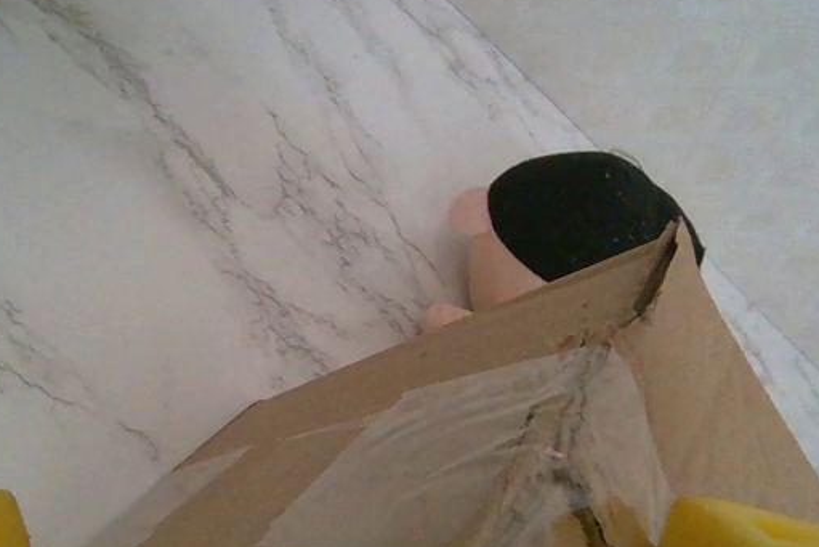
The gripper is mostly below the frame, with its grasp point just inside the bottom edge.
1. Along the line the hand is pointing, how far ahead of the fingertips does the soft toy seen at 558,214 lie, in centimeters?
20 cm
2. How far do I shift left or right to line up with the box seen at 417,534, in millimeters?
right by 11 mm
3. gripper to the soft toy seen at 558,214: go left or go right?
right
